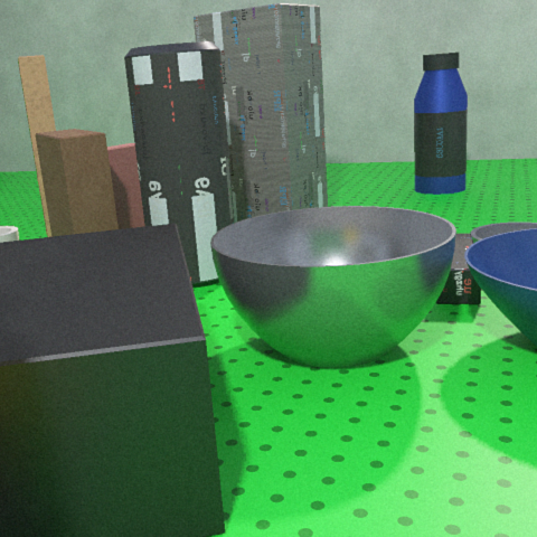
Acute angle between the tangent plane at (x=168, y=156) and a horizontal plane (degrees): 90
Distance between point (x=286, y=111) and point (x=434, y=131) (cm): 18.8
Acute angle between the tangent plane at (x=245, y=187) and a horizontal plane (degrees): 90
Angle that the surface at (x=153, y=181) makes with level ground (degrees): 90
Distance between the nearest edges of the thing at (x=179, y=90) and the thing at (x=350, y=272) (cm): 5.8
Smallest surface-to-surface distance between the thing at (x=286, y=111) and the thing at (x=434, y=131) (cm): 13.2
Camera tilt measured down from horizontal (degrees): 17
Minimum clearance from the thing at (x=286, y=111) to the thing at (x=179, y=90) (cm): 6.2
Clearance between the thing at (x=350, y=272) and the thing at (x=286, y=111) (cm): 12.9
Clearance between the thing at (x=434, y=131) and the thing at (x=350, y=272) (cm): 28.3
